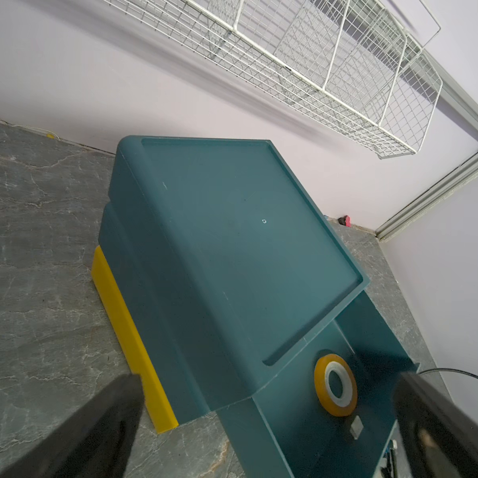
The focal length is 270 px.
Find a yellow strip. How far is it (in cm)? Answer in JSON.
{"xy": [157, 404], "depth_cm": 27.9}
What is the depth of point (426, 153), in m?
0.70
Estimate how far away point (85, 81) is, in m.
0.40
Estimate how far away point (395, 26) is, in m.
0.40
